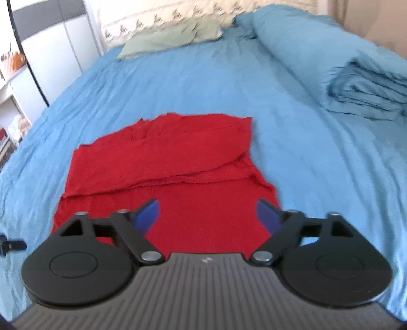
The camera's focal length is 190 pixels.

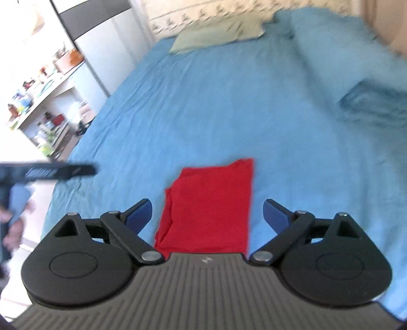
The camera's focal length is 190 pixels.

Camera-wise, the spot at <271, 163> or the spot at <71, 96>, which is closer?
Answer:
the spot at <271, 163>
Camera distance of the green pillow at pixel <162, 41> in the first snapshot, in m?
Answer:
0.929 m
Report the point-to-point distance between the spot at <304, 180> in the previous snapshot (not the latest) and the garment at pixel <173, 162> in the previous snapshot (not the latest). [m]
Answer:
0.241 m
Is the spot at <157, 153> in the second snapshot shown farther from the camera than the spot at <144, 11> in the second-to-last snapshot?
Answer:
no
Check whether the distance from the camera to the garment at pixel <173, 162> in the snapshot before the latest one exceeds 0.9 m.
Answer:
no
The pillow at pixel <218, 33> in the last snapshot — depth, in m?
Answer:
1.059 m
